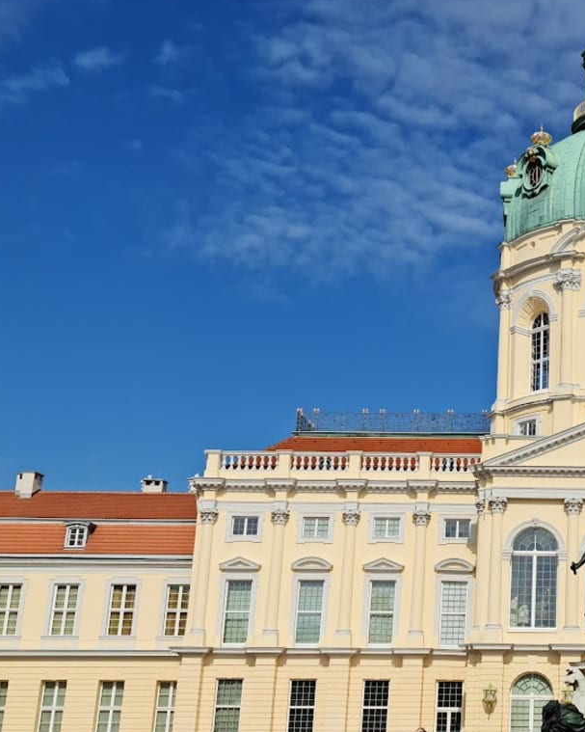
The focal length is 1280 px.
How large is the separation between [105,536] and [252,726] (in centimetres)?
1096

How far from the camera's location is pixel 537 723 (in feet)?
156

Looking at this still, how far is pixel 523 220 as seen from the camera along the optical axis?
5740 cm

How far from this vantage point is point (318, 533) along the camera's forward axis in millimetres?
54155

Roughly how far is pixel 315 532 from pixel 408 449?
823 cm

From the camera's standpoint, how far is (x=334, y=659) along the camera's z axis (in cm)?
5212

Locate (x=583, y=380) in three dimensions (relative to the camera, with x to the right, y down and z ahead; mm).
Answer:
(12070, 602, 53215)

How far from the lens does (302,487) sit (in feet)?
179

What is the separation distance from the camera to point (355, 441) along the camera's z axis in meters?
62.1

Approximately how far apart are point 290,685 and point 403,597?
5.86 metres

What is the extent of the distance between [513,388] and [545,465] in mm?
6674

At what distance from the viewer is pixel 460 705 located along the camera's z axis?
51414mm

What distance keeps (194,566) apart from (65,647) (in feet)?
22.5

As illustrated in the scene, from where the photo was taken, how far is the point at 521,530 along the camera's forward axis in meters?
49.6

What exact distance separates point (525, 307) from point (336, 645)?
16769 mm

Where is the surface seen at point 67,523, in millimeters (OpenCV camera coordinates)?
(-10093, 7063, 57220)

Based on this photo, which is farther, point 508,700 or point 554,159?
point 554,159

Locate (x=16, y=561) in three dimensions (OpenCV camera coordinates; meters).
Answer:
(-12.19, 8.66, 56.28)

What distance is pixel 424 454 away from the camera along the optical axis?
5382cm
